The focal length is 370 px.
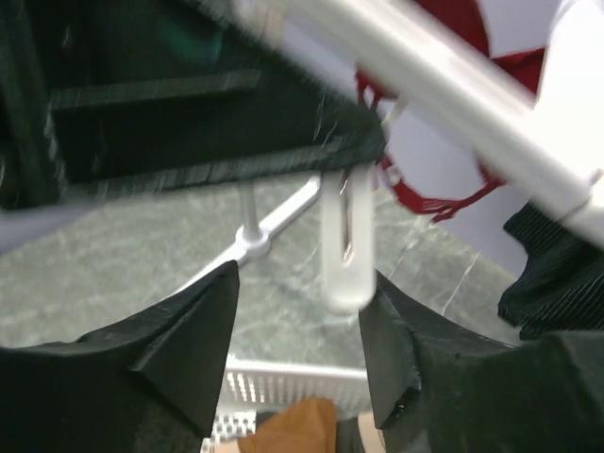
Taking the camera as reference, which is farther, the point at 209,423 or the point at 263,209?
the point at 263,209

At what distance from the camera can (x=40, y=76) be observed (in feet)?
0.287

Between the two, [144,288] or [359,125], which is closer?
[359,125]

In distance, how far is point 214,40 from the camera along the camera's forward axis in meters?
0.087

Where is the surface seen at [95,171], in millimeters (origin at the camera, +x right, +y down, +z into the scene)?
(-54, -13, 92)

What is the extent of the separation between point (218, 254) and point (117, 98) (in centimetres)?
55.5

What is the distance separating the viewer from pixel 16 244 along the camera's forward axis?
63.1cm

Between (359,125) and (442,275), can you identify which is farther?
(442,275)

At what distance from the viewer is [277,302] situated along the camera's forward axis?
1.866 ft

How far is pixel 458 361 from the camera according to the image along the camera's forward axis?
48mm

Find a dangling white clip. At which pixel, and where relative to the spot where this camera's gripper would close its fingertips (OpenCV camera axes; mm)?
(347, 255), offset (16, -10, -48)

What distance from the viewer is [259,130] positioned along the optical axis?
90 mm

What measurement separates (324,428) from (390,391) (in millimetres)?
339

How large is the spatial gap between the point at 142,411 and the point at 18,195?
64 millimetres

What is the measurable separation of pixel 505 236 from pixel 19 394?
65.7 centimetres

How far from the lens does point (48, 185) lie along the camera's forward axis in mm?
91

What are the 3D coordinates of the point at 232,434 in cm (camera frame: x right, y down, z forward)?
(-9.2, 25.1, 44.0)

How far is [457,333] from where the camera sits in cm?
7.8
